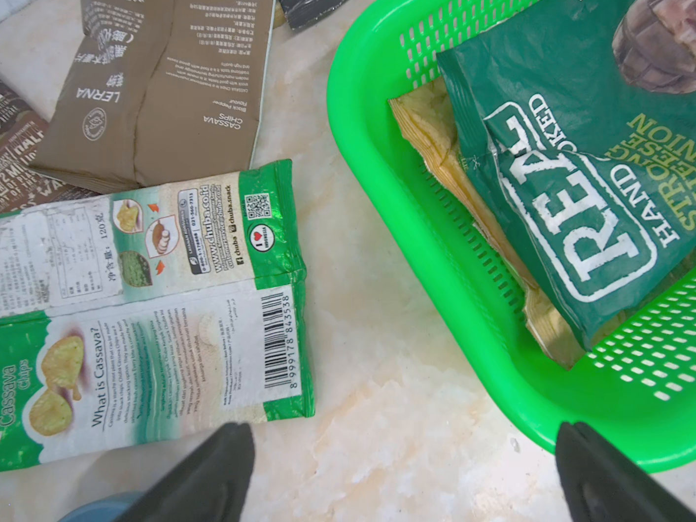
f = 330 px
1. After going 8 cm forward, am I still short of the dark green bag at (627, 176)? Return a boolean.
true
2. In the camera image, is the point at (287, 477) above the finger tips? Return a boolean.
False.
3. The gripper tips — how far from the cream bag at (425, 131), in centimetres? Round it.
I'd put it at 18 cm.
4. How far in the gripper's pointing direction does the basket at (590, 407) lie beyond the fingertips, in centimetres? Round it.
I'd say 5 cm.
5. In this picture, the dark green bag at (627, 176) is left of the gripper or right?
Right, no doubt.
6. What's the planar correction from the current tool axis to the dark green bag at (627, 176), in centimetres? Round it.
Move 14 cm right and 3 cm up.
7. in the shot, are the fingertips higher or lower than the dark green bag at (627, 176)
The fingertips are lower in the shot.
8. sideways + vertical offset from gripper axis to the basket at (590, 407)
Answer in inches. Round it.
It's 4 in right and 2 in down in the gripper's frame.
